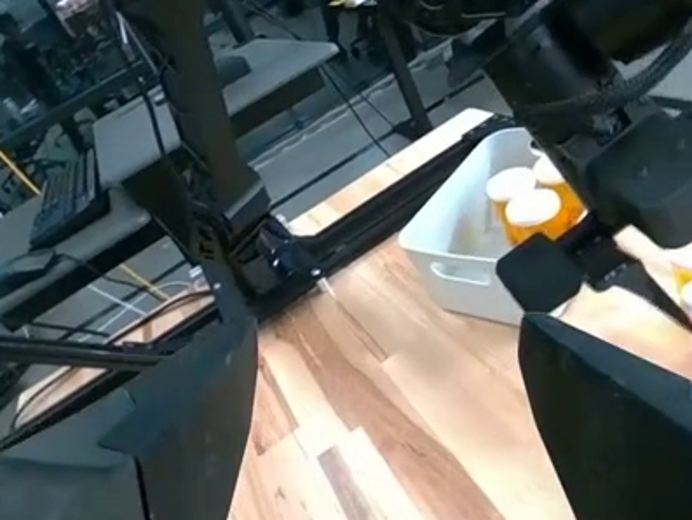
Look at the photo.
the spot at pixel [478, 444] distance from the spot at pixel [103, 423] (centimetres): 38.1
sensor-to-spot at pixel [579, 257] distance (centimetres): 34.8
depth to the spot at pixel [598, 393] (centimetres): 7.9
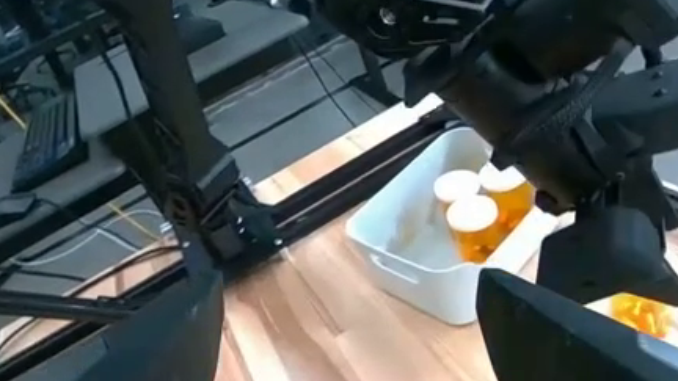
the spot at pixel [83, 364] distance from the spot at pixel [636, 256] (centimetres): 30.5
sensor-to-spot at pixel [636, 256] distance (centimetres): 29.3
depth to the spot at pixel [162, 135] (centimetres): 51.5
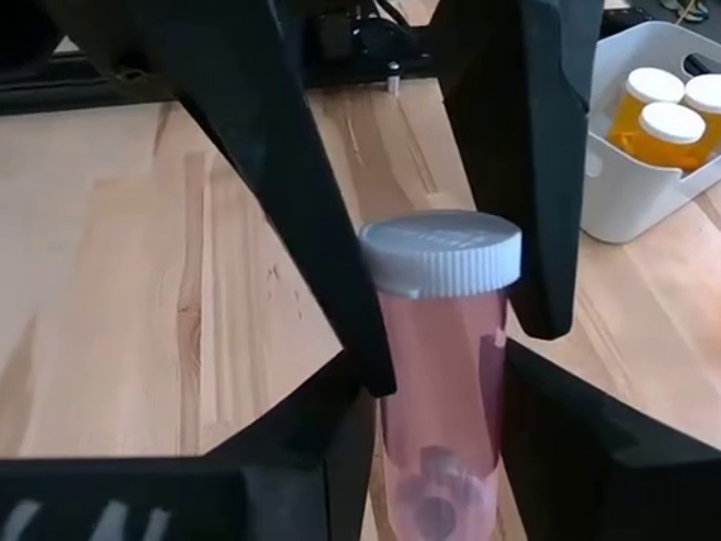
the spot at pixel [206, 145] distance from the spot at pixel [235, 445] (centimetres): 41.6
sensor-to-spot at pixel [544, 36] distance (centimetres): 7.4
depth to the spot at pixel [268, 438] (centimetres): 6.3
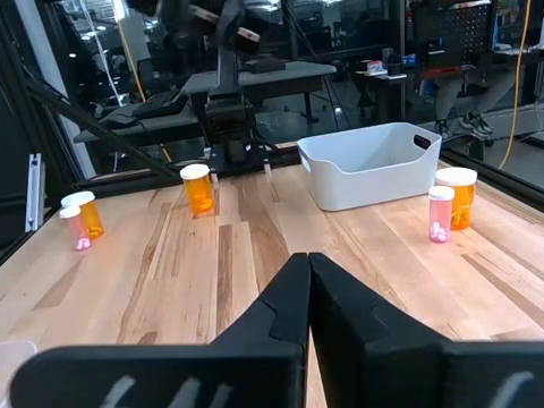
the spot at pixel [200, 103] distance from the spot at pixel [379, 230] (centimetres): 74.4
sensor-to-spot at pixel [357, 383] distance (centimetres): 6.1
depth to the spot at pixel [252, 121] (centimetres): 73.7
